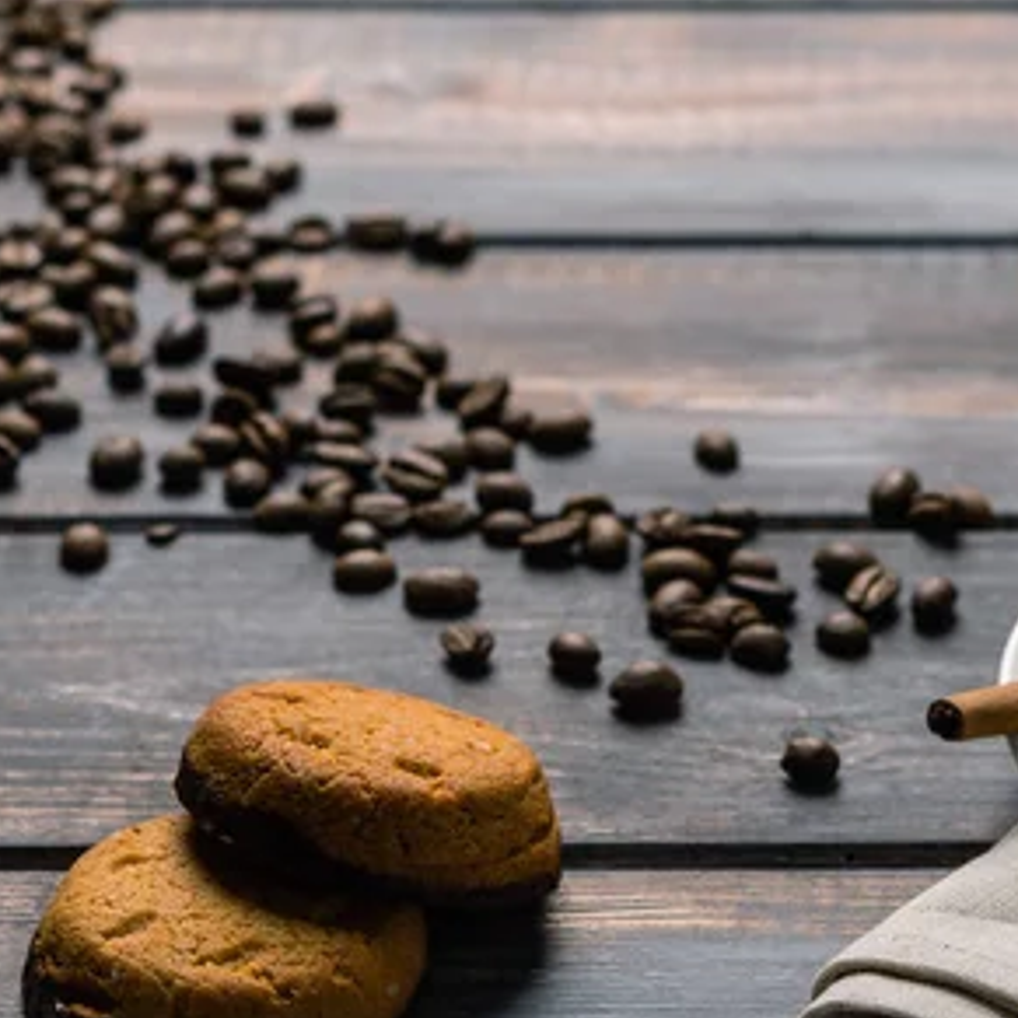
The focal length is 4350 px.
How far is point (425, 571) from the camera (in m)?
0.79
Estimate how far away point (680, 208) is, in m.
0.93
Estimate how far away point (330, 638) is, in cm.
77.6
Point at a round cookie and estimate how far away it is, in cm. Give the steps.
Pixel: (211, 967)
Opposite edges: (29, 953), (414, 984)
Apparent span = √((414 − 29)² + (984 − 953)²) = 386 px
Physical span ≈ 5.9 cm
Depth = focal length × physical span / apparent span = 4350 × 5.9 / 386 = 66.5 cm
